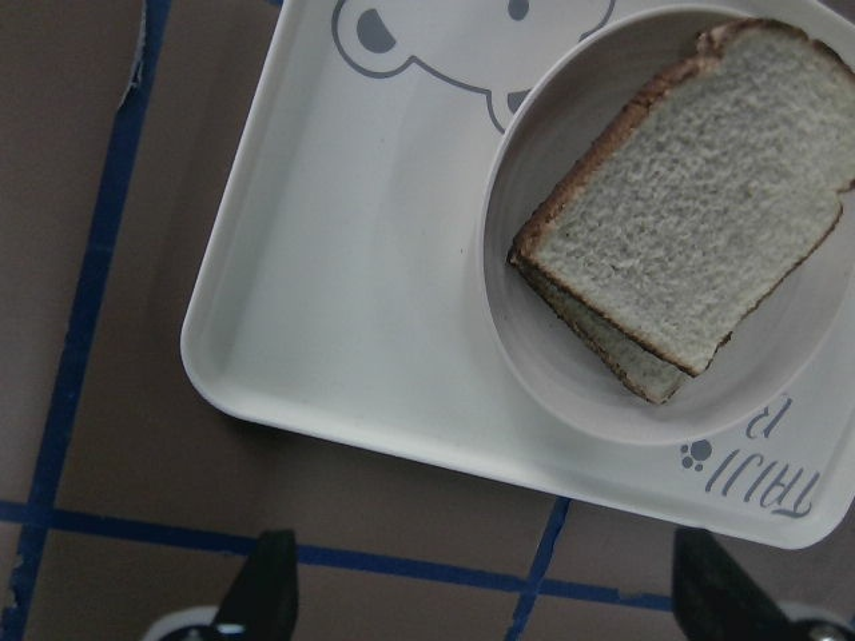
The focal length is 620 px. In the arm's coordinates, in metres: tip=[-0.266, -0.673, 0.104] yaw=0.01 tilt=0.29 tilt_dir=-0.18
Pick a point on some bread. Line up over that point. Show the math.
Bread: at (708, 187)
Where the gripper would land: (379, 403)
Gap right in the image ≈ 0.128 m
Gap up in the image ≈ 0.094 m
Image right, in the arm's axes = (cos(yaw), sin(yaw)) = (cos(0.01), sin(0.01)) = (1.000, 0.010)
Image up, in the arm's axes = (-sin(yaw), cos(yaw)) = (-0.010, 1.000)
Move = gap right · image right + gap up · image up = 0.128 · (1.000, 0.010) + 0.094 · (-0.010, 1.000) = (0.127, 0.095) m
Target = tip + move = (-0.266, -0.673) + (0.127, 0.095) = (-0.139, -0.578) m
Distance to move = √(0.127² + 0.095²) = 0.159 m
Lined up before moving (within 0.02 m)? 0.159 ≥ 0.02, so no
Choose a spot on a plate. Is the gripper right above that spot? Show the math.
Plate: at (597, 76)
Where the gripper would land: (379, 403)
Gap right in the image ≈ 0.097 m
Gap up in the image ≈ 0.143 m
Image right, in the arm's axes = (cos(yaw), sin(yaw)) = (cos(0.01), sin(0.01)) = (1.000, 0.010)
Image up, in the arm's axes = (-sin(yaw), cos(yaw)) = (-0.010, 1.000)
Move = gap right · image right + gap up · image up = 0.097 · (1.000, 0.010) + 0.143 · (-0.010, 1.000) = (0.096, 0.144) m
Target = tip + move = (-0.266, -0.673) + (0.096, 0.144) = (-0.170, -0.529) m
Distance to move = √(0.096² + 0.144²) = 0.173 m
Lined up (within 0.02 m)? 0.173 ≥ 0.02, so no
